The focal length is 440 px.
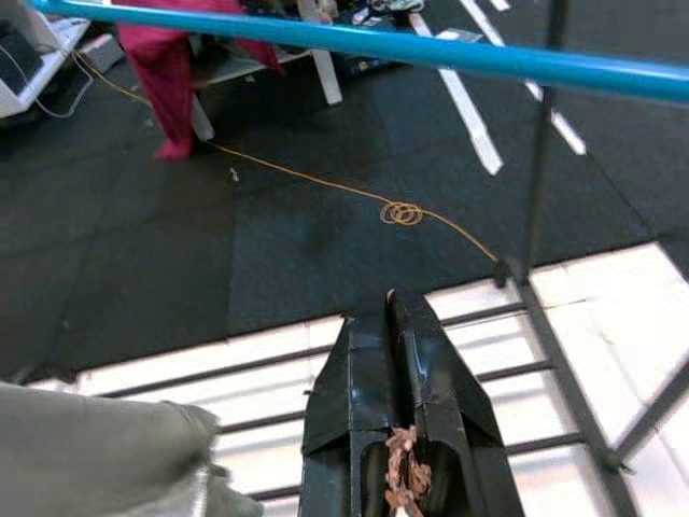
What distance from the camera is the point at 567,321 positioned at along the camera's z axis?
31.39 inches

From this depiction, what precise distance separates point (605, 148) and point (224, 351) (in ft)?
3.188

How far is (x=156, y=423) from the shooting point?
9.10 inches

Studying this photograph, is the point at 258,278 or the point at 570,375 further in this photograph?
the point at 258,278

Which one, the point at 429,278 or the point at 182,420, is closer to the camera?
the point at 182,420

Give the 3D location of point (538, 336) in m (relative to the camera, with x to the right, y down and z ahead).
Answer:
(0.298, 0.125, 0.669)

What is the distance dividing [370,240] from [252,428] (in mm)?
486

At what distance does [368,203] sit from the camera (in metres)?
1.073

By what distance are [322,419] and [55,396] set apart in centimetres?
18.1

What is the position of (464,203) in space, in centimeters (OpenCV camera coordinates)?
(27.5, -11.9, 100.3)

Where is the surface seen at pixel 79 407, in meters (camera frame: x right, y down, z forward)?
(-0.121, 0.069, 0.198)

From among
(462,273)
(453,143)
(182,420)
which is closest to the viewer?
(182,420)

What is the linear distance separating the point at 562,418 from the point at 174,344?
0.768 meters

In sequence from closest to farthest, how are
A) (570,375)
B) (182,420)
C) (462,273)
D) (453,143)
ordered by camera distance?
(182,420), (570,375), (462,273), (453,143)

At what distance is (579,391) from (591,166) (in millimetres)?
589

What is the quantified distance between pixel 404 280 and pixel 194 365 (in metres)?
0.476

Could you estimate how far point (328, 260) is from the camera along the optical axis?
0.996m

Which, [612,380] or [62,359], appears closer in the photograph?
[612,380]

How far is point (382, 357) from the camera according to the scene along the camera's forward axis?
0.250ft

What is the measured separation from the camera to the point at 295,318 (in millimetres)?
924

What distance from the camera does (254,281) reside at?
1.010 meters

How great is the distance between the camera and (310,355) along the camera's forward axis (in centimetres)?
75.7

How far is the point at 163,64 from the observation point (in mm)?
1081
